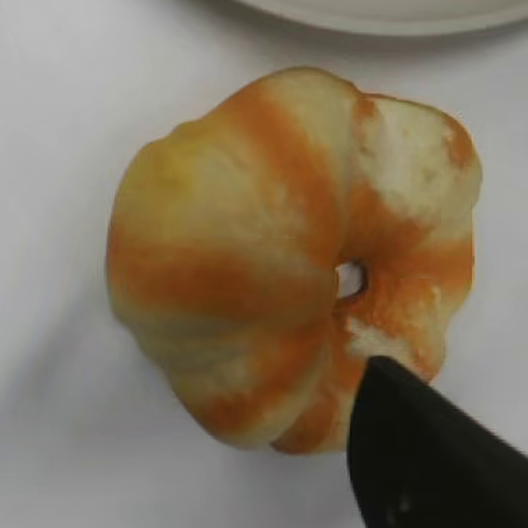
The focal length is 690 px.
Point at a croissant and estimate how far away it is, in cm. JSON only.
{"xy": [285, 259], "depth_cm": 13.2}
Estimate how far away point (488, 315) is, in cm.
18.1
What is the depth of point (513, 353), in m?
0.183
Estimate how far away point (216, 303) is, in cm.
13.4
